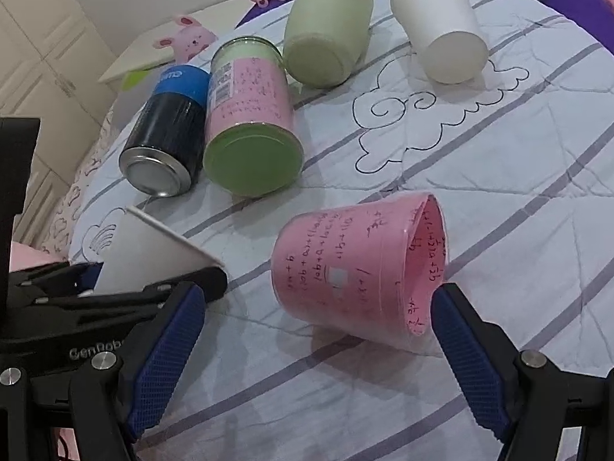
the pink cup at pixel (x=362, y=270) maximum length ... 8.0 centimeters
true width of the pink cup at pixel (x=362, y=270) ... 5.6 centimeters
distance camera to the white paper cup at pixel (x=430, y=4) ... 23.8 centimeters
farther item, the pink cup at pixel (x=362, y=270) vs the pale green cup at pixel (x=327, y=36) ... the pale green cup
